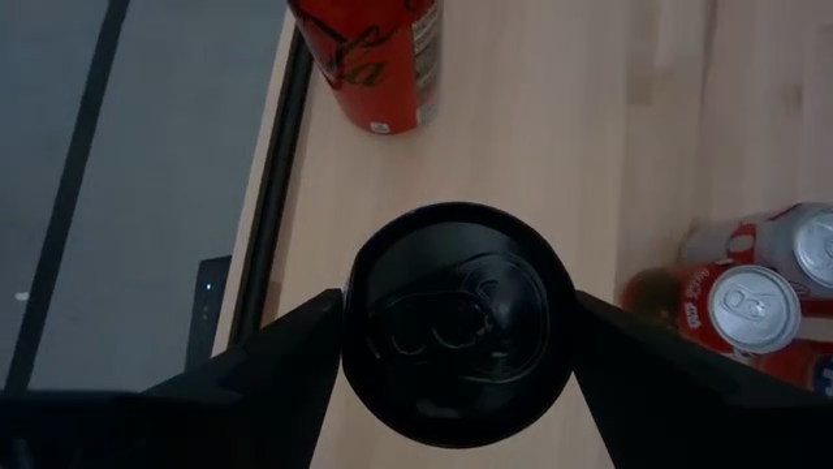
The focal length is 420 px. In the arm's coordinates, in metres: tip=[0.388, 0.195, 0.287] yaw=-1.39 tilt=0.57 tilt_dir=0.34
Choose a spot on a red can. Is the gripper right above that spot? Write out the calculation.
Red can: at (371, 38)
Spot straight below the gripper: (458, 311)
Gap right in the image ≈ -0.033 m
Gap up in the image ≈ 0.111 m
Image right, in the arm's axes = (cos(yaw), sin(yaw)) = (cos(-1.39), sin(-1.39)) = (0.180, -0.984)
Image up, in the arm's axes = (-sin(yaw), cos(yaw)) = (0.984, 0.180)
Move = gap right × image right + gap up × image up = -0.033 × (0.180, -0.984) + 0.111 × (0.984, 0.180) = (0.103, 0.052) m
Target = tip + move = (0.388, 0.195) + (0.103, 0.052) = (0.491, 0.247) m
Length of the move = √(0.103² + 0.052²) = 0.115 m
Lined up (within 0.02 m)? 0.115 ≥ 0.02, so no
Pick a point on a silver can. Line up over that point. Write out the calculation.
Silver can: at (752, 298)
Spot straight below the gripper: (458, 311)
Gap right in the image ≈ 0.185 m
Gap up in the image ≈ 0.013 m
Image right, in the arm's axes = (cos(yaw), sin(yaw)) = (cos(-1.39), sin(-1.39)) = (0.180, -0.984)
Image up, in the arm's axes = (-sin(yaw), cos(yaw)) = (0.984, 0.180)
Move = gap right × image right + gap up × image up = 0.185 × (0.180, -0.984) + 0.013 × (0.984, 0.180) = (0.046, -0.180) m
Target = tip + move = (0.388, 0.195) + (0.046, -0.180) = (0.434, 0.015) m
Length of the move = √(0.046² + (-0.180)²) = 0.186 m
Lined up before moving (within 0.02 m)? 0.186 ≥ 0.02, so no
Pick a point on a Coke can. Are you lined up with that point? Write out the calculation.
Coke can: at (724, 301)
Spot straight below the gripper: (458, 311)
Gap right in the image ≈ 0.168 m
Gap up in the image ≈ 0.012 m
Image right, in the arm's axes = (cos(yaw), sin(yaw)) = (cos(-1.39), sin(-1.39)) = (0.180, -0.984)
Image up, in the arm's axes = (-sin(yaw), cos(yaw)) = (0.984, 0.180)
Move = gap right × image right + gap up × image up = 0.168 × (0.180, -0.984) + 0.012 × (0.984, 0.180) = (0.042, -0.163) m
Target = tip + move = (0.388, 0.195) + (0.042, -0.163) = (0.430, 0.032) m
Length of the move = √(0.042² + (-0.163)²) = 0.168 m
Lined up (within 0.02 m)? 0.168 ≥ 0.02, so no
